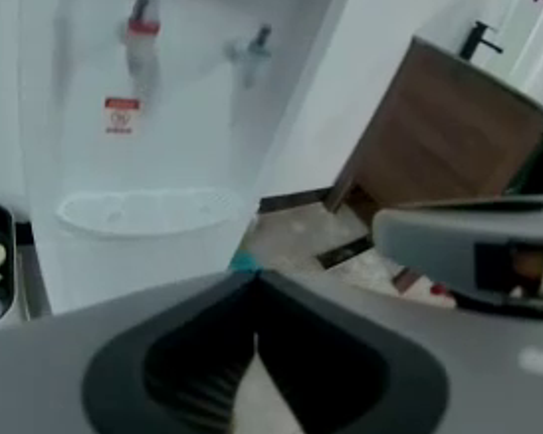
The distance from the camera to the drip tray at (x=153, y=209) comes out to 35 centimetres.
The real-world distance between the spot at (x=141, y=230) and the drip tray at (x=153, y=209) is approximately 3 centimetres.
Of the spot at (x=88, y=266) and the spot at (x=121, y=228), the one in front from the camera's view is the spot at (x=121, y=228).
